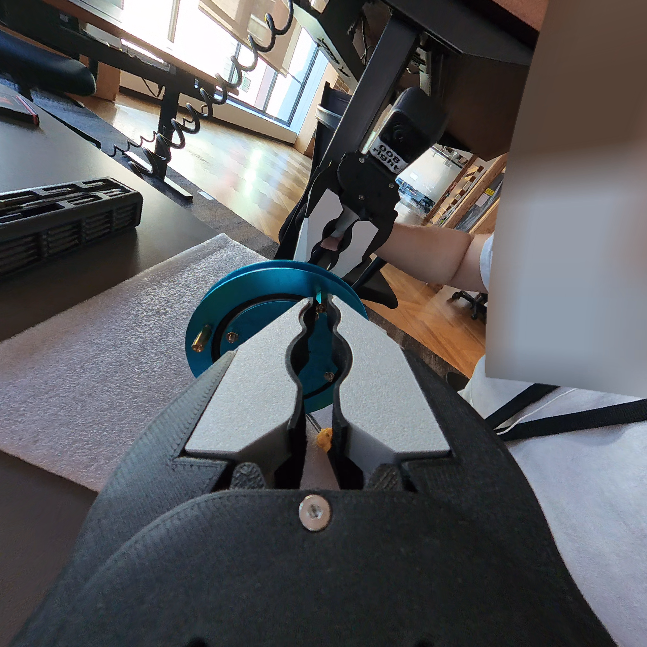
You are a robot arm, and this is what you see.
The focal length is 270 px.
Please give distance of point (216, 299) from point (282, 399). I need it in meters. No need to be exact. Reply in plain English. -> In the real scene, point (216, 299) and point (282, 399) are separated by 0.10 meters, point to point.
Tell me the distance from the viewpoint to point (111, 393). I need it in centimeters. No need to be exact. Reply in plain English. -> From the viewpoint of this photo, point (111, 393) is 17 centimeters away.
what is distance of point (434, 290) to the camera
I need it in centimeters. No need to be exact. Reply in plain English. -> Seen from the camera, point (434, 290) lies at a depth of 361 centimeters.
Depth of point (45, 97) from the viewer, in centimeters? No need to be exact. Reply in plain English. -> The camera is separated from point (45, 97) by 194 centimeters.
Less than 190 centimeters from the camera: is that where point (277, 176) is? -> No.
